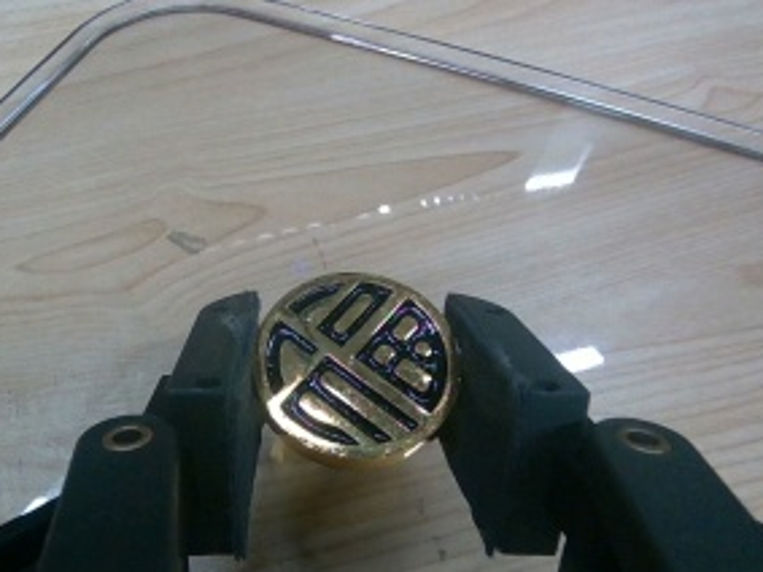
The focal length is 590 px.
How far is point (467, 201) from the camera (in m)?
0.154
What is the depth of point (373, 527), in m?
0.112
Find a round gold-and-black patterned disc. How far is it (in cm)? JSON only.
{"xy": [354, 368], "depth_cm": 8.5}
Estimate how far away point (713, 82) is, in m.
0.178
